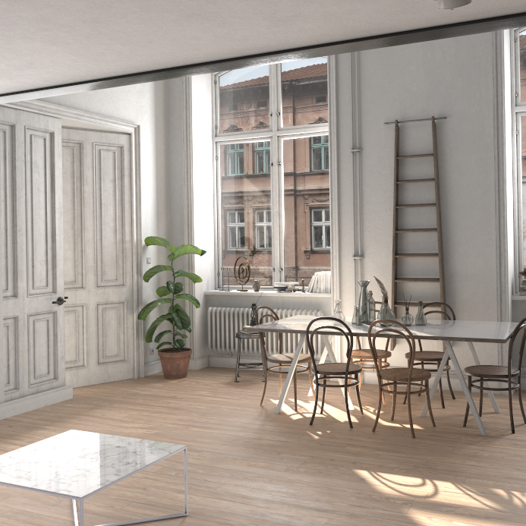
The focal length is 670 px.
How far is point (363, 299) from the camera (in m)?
6.18
